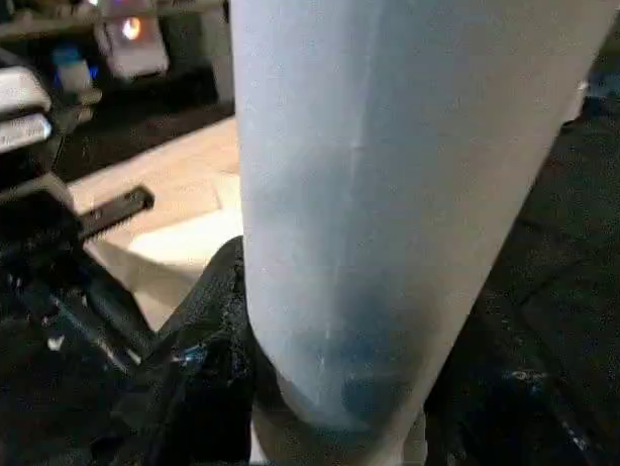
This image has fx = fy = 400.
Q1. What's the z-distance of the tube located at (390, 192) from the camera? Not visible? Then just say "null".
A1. The tube located at (390, 192) has a depth from the camera of 0.047 meters.

